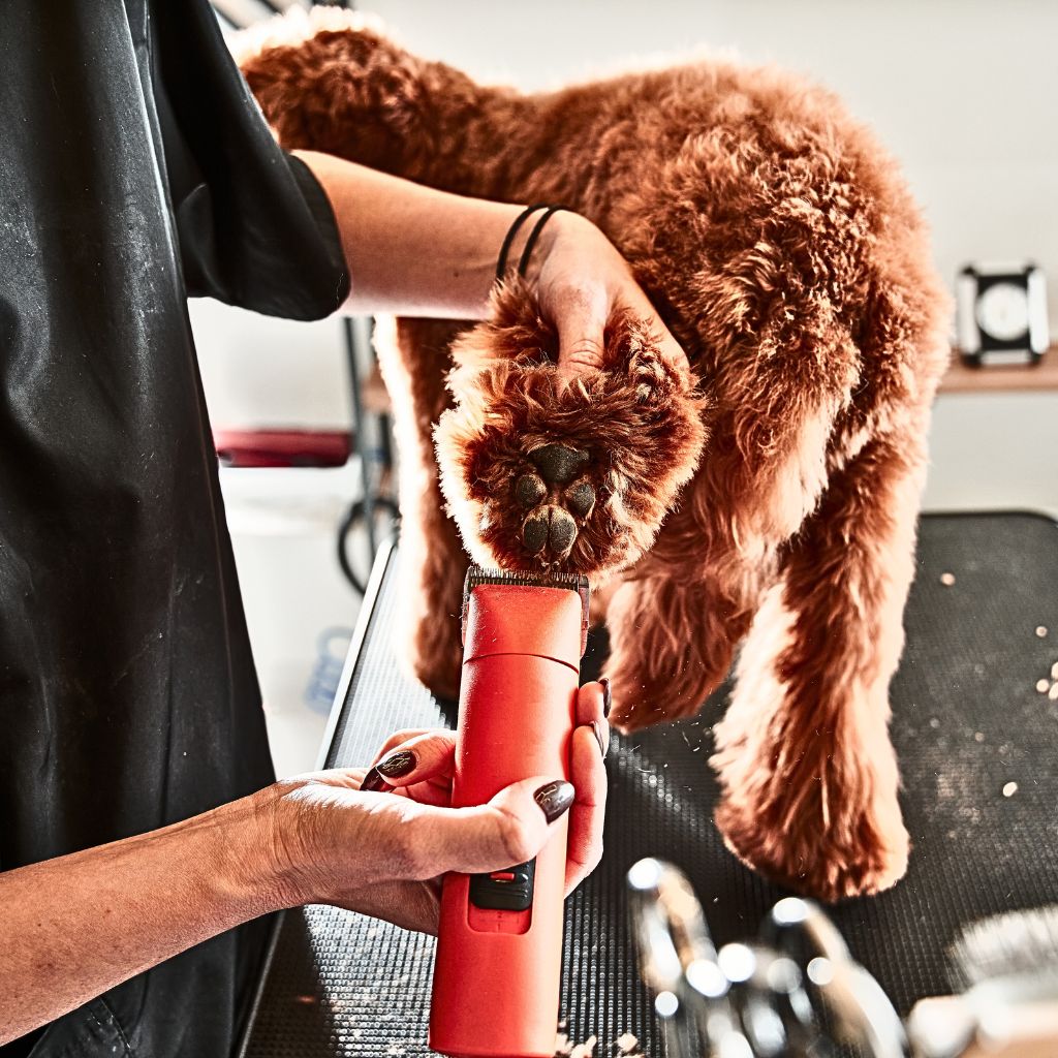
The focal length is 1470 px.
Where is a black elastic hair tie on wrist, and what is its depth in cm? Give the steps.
Location: (528, 241)
Edges: (497, 278), (547, 205)
Apparent size = √((547 − 497)² + (278 − 205)²) = 88 px
True size ≈ 4.6 cm
Distance from the camera = focal length × true size ÷ apparent size = 1470 × 4.6 ÷ 88 = 76.8 cm
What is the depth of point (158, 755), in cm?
75.0
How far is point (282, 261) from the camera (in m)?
0.788
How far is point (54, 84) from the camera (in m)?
0.665
